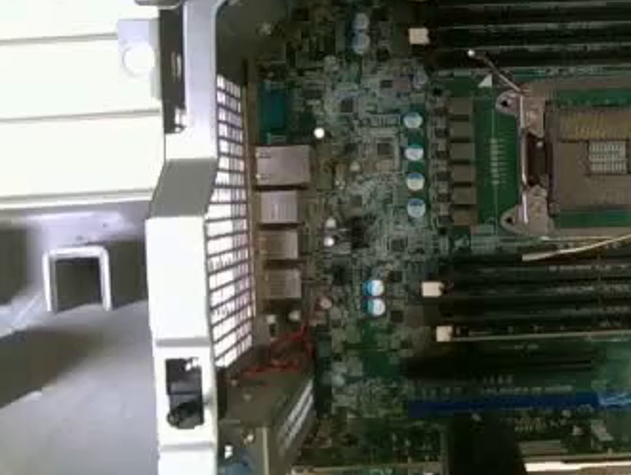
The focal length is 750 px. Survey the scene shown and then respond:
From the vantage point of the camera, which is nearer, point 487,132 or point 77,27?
point 487,132

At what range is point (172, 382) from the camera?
21.9 cm

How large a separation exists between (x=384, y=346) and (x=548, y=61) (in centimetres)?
15.7

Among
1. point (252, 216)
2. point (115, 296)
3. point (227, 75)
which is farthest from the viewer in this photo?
point (115, 296)

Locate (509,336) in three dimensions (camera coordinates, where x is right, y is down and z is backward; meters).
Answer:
(0.084, 0.043, -0.316)

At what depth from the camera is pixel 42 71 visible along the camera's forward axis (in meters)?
0.397

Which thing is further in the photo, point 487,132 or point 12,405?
point 12,405

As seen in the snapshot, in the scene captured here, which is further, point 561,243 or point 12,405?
point 12,405

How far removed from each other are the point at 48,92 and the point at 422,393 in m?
0.240

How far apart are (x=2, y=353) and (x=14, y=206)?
7.7 cm

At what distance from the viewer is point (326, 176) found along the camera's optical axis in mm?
360

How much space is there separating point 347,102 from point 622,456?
7.77 inches

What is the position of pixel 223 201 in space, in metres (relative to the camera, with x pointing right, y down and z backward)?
(-0.032, -0.013, -0.274)

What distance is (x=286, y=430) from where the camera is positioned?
288 mm

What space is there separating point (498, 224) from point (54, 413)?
24.1 centimetres

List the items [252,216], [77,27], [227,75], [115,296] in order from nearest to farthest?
[227,75] < [252,216] < [115,296] < [77,27]

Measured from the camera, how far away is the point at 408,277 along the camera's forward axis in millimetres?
358

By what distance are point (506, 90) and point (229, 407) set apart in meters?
0.192

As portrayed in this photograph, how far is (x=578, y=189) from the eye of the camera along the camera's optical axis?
0.341 metres

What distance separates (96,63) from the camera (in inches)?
15.45

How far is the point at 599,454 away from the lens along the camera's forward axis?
282mm

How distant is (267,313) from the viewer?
34.5 centimetres

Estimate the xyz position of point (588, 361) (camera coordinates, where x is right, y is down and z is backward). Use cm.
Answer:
(13.0, 6.0, -34.7)
